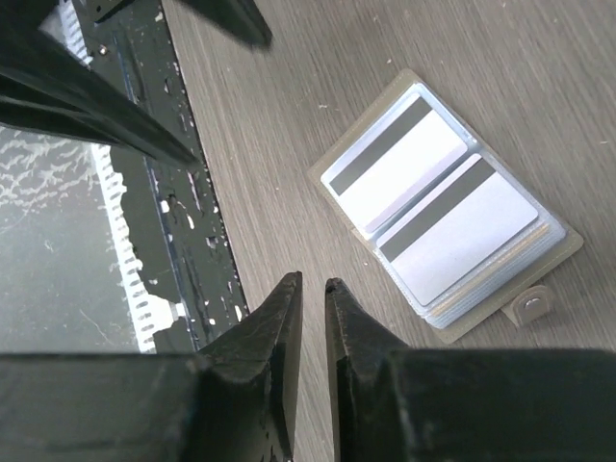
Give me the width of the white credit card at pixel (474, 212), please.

about 5.3 centimetres

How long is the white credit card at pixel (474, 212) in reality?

about 8.6 centimetres

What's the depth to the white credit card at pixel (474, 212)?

about 24.9 centimetres

